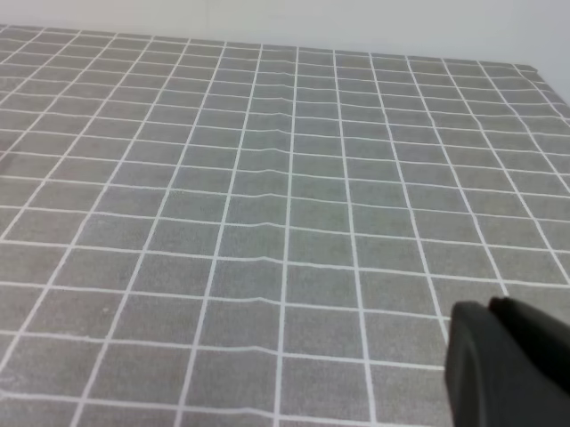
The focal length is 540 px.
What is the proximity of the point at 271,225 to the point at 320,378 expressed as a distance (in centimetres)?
13.5

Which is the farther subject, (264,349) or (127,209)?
(127,209)

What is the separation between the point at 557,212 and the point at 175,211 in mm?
294

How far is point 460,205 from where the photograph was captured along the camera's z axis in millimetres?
425

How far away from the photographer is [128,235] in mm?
371

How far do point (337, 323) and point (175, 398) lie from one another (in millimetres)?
102

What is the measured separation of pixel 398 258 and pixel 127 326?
0.593 feet

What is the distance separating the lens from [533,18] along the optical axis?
0.665 meters

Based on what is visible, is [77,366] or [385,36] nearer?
[77,366]

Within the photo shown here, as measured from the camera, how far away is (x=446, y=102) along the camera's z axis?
1.932 feet

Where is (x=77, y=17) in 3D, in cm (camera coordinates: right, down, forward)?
(-25.6, -27.5, 70.8)

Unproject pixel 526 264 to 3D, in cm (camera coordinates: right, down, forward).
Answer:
(17.0, 2.4, 37.0)

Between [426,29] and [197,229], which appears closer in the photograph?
[197,229]

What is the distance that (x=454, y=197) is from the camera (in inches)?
17.07

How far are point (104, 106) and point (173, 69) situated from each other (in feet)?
0.388

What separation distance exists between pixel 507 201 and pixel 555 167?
0.285 ft

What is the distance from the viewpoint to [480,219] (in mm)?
410

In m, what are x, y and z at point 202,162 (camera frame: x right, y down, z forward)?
(-0.061, -0.057, 0.456)

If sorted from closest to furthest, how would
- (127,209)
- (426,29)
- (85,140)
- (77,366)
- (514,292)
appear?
(77,366), (514,292), (127,209), (85,140), (426,29)

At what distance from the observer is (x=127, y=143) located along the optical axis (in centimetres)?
47.5

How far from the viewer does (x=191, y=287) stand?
332 mm

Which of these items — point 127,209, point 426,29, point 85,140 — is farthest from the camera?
point 426,29

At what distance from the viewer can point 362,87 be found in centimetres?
60.9
